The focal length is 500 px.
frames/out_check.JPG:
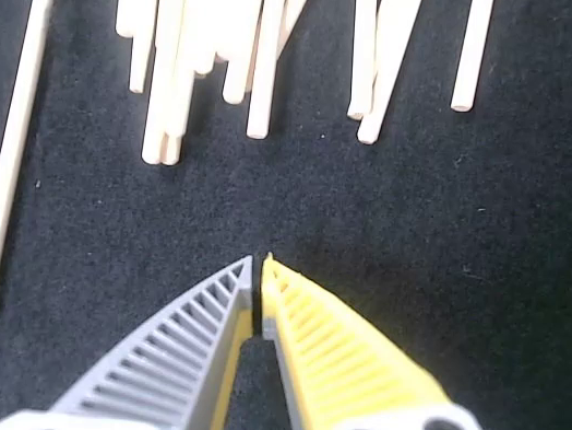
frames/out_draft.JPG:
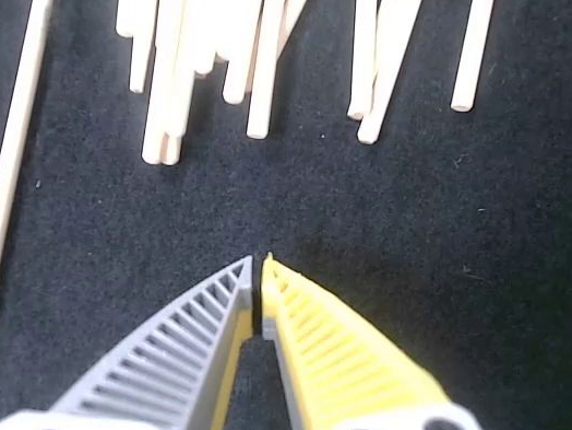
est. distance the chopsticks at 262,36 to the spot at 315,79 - 0.020 m
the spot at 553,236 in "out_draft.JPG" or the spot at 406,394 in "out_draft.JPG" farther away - the spot at 553,236 in "out_draft.JPG"
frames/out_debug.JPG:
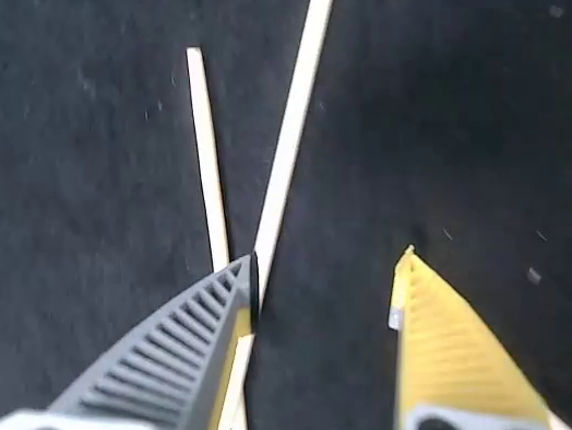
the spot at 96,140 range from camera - 0.168 m
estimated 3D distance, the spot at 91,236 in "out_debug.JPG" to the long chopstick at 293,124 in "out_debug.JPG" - 0.083 m
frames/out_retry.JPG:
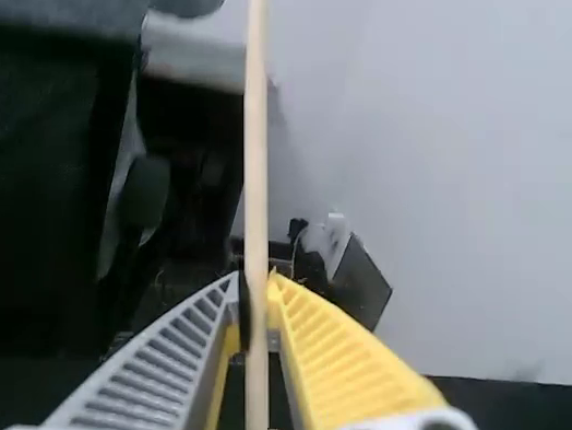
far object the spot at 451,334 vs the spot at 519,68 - the spot at 451,334
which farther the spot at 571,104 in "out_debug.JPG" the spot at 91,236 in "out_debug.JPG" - the spot at 91,236 in "out_debug.JPG"
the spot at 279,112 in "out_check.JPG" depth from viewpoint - 0.150 m
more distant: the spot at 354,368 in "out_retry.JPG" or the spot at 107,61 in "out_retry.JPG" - the spot at 107,61 in "out_retry.JPG"
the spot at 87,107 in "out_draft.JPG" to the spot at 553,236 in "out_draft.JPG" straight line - 0.144 m
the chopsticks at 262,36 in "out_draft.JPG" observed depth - 0.148 m
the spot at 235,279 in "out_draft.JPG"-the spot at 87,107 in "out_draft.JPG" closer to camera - the spot at 235,279 in "out_draft.JPG"
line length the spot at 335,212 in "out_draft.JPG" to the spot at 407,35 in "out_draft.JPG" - 0.058 m
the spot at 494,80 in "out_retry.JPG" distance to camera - 0.930 m
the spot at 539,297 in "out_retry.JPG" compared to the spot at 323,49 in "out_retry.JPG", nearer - the spot at 539,297 in "out_retry.JPG"
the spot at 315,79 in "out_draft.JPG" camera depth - 0.151 m
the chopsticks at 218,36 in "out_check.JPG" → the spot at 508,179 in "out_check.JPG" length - 0.094 m
